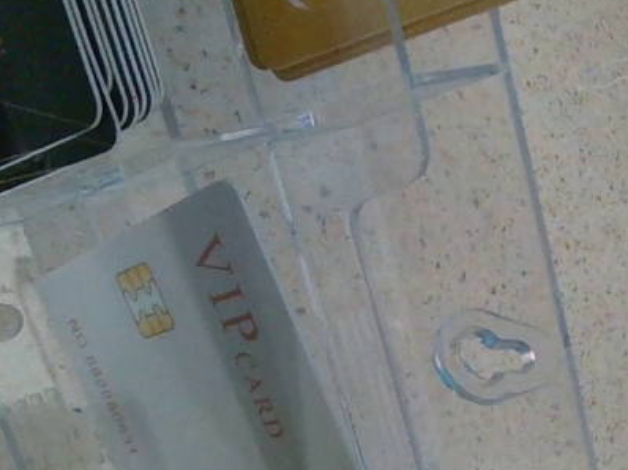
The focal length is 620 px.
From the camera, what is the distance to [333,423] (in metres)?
0.08

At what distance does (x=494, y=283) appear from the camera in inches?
9.70

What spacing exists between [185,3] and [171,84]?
0.02 m

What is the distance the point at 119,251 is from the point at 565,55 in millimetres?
265

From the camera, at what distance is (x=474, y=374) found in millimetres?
234

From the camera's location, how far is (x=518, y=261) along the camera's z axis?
0.26 metres

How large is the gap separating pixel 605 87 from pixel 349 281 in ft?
0.67

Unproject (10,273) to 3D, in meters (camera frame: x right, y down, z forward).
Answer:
(-0.068, 0.009, 0.142)

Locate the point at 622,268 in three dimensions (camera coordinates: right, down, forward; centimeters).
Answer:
(16.2, 1.8, 31.4)

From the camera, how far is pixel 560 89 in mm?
292

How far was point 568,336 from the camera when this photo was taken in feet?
0.91

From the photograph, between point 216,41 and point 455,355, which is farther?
point 455,355

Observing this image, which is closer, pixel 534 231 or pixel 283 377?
pixel 283 377

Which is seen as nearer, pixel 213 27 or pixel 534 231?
pixel 213 27

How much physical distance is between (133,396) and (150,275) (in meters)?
0.02

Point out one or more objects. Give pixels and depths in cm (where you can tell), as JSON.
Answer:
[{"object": "clear plastic box", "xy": [478, 229]}, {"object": "whitish credit card", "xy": [171, 363], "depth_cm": 9.6}]

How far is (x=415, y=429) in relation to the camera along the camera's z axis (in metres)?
0.21

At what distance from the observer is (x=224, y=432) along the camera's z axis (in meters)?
0.09
